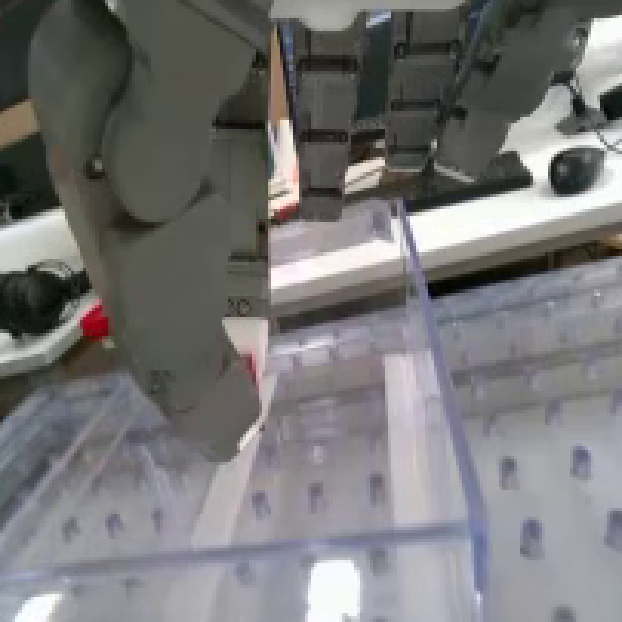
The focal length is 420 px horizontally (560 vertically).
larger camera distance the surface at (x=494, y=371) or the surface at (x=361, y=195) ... surface at (x=361, y=195)
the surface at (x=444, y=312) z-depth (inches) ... 10.2
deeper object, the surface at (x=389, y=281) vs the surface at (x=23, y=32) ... surface at (x=23, y=32)
